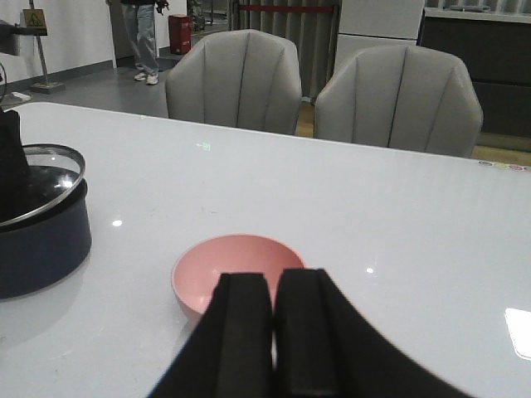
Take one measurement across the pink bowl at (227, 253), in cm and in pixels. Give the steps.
Actual size ≈ 13.1 cm
Edges: (173, 288), (298, 254)
Apparent size = sqrt((298 - 173)^2 + (288 - 254)^2) = 130 px
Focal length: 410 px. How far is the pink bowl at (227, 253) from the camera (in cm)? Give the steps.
Distance = focal length * actual size / apparent size = 410 * 13.1 / 130 = 41.3 cm
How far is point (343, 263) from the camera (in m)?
0.52
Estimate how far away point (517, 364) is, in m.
0.39
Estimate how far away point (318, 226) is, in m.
0.59
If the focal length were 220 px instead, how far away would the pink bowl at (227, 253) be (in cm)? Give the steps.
Distance = focal length * actual size / apparent size = 220 * 13.1 / 130 = 22.2 cm
